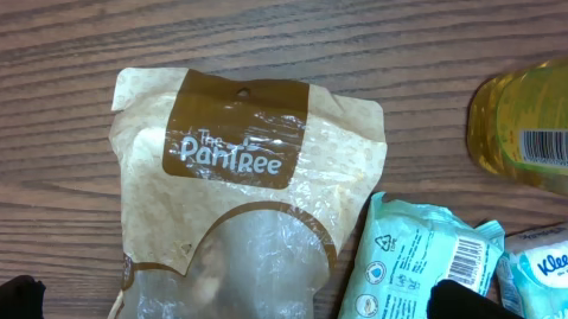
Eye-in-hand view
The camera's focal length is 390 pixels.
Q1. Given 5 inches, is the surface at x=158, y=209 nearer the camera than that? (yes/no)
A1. No

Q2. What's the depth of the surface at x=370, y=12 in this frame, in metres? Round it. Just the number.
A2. 0.23

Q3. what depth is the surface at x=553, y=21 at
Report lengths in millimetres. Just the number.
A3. 237

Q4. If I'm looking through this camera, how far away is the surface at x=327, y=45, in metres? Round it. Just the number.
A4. 0.23

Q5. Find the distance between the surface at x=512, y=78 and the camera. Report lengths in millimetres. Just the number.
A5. 211

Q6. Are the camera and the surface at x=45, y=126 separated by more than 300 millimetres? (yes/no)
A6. No

